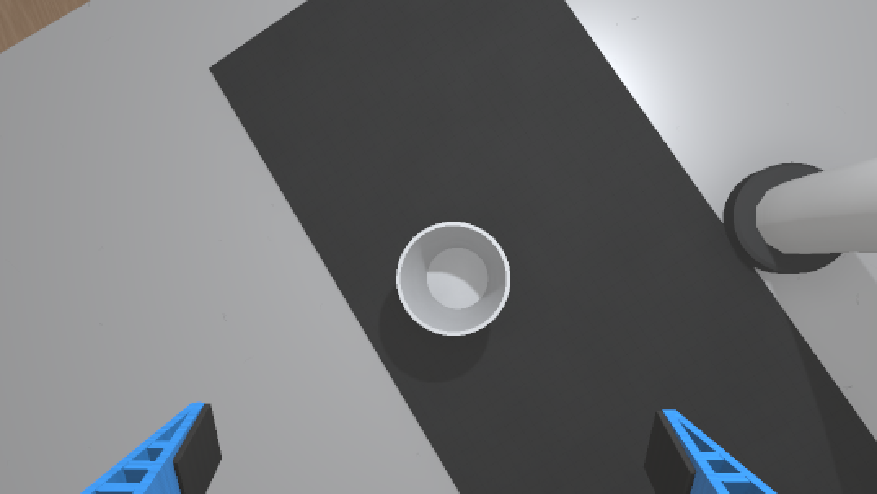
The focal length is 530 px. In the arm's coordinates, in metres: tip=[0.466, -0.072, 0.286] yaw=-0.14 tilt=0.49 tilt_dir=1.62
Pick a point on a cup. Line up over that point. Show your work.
Cup: pixel (453, 277)
Going straight down, the gripper lands at: (468, 321)
Offset right in the picture ≈ -0.015 m
Offset up in the picture ≈ 0.034 m
Picture right, in the arm's axes = (cos(yaw), sin(yaw)) = (cos(-0.14), sin(-0.14)) = (0.990, -0.140)
Picture up, in the arm's axes = (-sin(yaw), cos(yaw)) = (0.140, 0.990)
Move = offset right × picture right + offset up × picture up = -0.015 × (0.990, -0.140) + 0.034 × (0.140, 0.990) = (-0.010, 0.036) m
New position = tip + move = (0.466, -0.072) + (-0.010, 0.036) = (0.456, -0.036) m
Length of the move = √((-0.010)² + 0.036²) = 0.037 m
Lined up before moving (within 0.02 m)? 0.037 ≥ 0.02, so no
